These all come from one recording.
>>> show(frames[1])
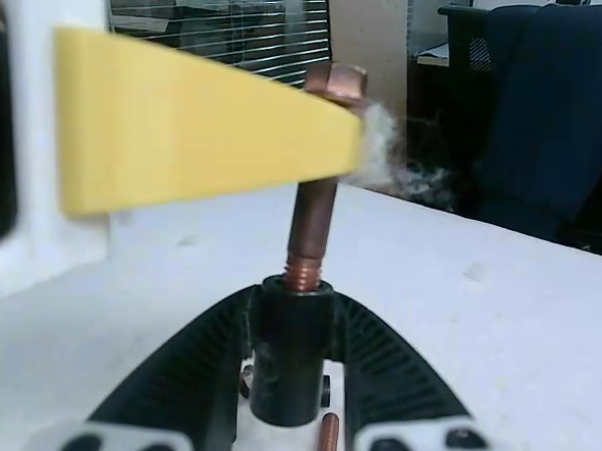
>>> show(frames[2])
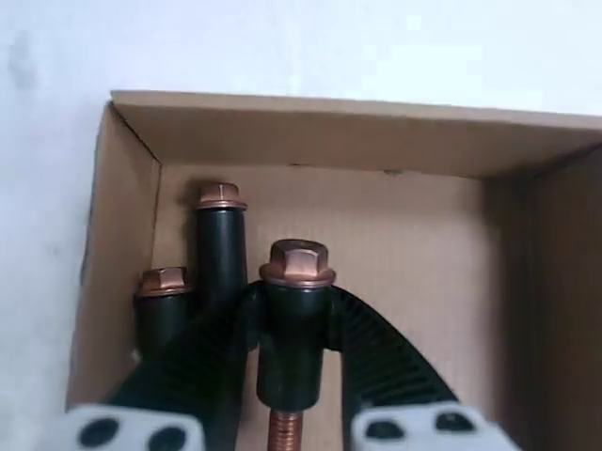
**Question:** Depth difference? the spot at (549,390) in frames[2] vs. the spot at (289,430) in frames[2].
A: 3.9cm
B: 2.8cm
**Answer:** B

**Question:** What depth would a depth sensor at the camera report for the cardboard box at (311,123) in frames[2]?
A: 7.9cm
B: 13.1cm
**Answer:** B

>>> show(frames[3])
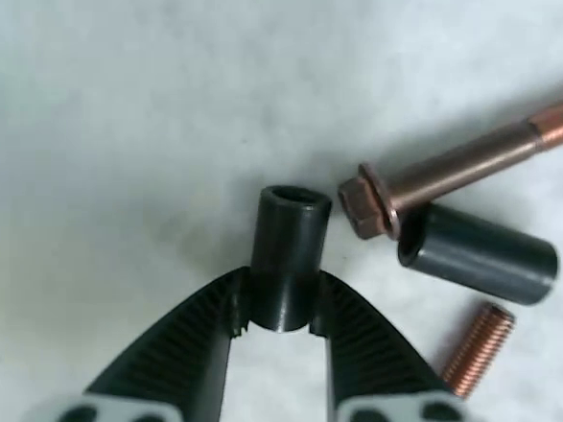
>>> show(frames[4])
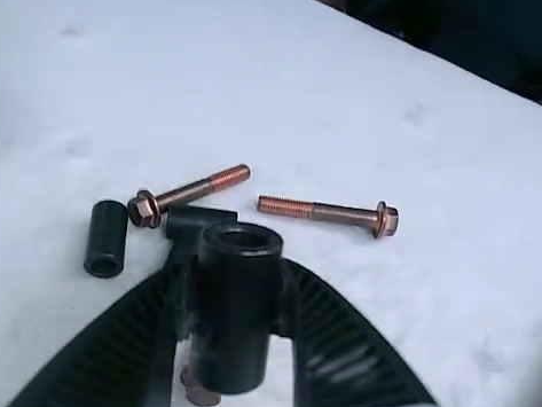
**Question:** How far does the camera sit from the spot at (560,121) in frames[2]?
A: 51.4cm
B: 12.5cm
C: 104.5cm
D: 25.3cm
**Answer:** B

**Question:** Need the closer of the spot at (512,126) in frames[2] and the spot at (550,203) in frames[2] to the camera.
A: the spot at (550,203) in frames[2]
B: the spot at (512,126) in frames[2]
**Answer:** B

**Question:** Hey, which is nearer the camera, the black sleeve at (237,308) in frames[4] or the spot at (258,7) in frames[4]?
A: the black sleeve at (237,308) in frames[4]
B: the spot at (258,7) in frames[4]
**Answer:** A

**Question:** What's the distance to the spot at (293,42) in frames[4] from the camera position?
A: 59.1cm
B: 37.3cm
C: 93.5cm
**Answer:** B

